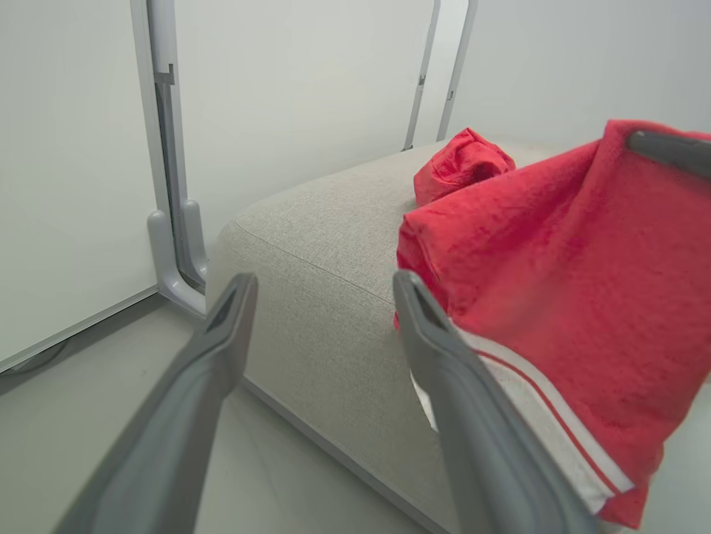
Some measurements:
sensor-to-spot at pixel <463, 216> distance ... 22.3 centimeters
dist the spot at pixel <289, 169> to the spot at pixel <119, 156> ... 45.9 centimeters
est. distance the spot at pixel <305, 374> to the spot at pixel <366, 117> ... 98.5 centimeters
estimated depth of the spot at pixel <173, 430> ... 6.1 centimeters
